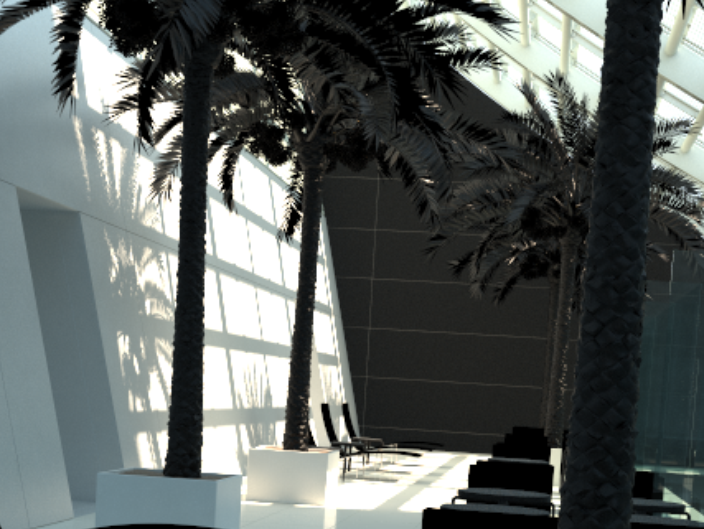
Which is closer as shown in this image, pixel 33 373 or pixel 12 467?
pixel 12 467

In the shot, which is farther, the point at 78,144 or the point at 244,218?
the point at 244,218

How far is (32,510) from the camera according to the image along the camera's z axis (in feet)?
42.8

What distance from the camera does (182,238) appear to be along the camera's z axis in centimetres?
1230

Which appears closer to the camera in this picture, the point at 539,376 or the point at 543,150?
the point at 543,150

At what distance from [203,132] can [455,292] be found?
24650mm

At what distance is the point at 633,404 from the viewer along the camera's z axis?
19.9 ft

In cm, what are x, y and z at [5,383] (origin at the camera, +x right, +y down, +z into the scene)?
(-313, 107, 1309)

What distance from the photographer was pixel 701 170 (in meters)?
29.6

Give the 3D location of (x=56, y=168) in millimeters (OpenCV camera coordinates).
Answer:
(-3151, -979, 15928)

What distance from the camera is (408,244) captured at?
36.9 metres

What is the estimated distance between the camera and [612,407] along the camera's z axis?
6.00 metres

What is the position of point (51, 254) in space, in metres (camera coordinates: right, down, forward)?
(-3.34, -0.09, 16.43)

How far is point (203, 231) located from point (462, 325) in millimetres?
24605

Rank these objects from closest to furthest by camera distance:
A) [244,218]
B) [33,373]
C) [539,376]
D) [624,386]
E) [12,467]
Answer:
[624,386] < [12,467] < [33,373] < [244,218] < [539,376]

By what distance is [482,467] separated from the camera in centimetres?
1214

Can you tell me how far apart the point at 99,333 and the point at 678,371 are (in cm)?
744

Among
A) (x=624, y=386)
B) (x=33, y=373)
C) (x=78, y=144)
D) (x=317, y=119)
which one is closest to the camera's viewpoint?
(x=624, y=386)

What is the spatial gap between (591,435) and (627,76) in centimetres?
147

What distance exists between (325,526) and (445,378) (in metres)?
21.8

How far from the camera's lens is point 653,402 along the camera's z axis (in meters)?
13.8

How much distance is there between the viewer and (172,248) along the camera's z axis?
2041 centimetres

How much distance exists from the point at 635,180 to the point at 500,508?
3302 mm
